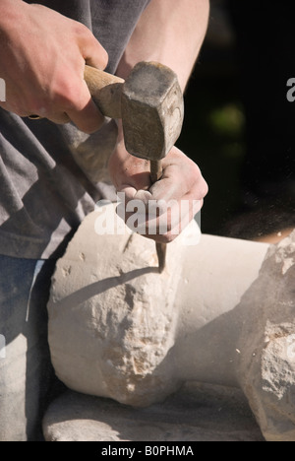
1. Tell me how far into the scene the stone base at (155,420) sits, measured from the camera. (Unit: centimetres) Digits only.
126.5
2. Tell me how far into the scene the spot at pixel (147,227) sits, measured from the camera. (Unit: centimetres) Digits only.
111.0
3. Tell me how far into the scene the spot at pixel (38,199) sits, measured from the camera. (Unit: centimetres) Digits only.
126.5
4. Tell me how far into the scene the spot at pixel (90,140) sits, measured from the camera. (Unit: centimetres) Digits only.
127.8
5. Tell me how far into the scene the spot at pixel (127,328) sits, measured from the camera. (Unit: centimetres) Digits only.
119.5
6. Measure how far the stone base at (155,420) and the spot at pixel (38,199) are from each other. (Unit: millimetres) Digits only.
323
